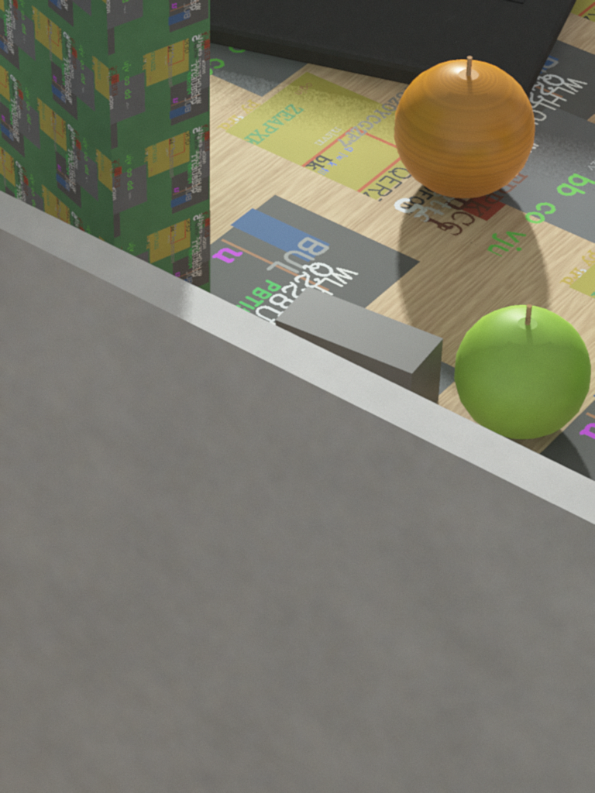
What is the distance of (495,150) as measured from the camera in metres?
1.27

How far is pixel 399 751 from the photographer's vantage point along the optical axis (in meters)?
1.09

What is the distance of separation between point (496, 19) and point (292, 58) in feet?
0.39

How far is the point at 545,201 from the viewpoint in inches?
51.65

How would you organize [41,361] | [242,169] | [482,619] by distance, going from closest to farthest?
1. [482,619]
2. [41,361]
3. [242,169]

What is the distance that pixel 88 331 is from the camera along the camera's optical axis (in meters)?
1.07

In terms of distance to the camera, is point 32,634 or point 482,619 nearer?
point 482,619

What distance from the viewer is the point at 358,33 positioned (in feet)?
4.62

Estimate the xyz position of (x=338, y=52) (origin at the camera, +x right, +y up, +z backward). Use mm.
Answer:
(22, 188, -1393)

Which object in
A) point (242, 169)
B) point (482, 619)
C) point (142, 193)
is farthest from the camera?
point (242, 169)

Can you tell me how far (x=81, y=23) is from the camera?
3.695ft

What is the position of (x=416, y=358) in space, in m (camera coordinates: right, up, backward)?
(0.054, 0.017, -1.156)

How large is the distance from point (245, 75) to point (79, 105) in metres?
0.25

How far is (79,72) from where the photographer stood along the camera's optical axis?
1.15 metres

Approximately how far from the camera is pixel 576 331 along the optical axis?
1.16m

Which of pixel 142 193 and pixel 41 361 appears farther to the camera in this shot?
pixel 142 193

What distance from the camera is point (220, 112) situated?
136.7 centimetres

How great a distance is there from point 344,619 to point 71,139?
10.72 inches

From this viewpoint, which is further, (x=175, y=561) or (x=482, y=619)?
(x=175, y=561)

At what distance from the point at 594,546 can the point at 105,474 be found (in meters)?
0.26

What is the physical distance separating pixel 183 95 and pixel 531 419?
216 millimetres

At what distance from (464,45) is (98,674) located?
1.386ft

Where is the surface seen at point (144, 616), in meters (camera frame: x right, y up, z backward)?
(-0.069, -0.100, -1.154)
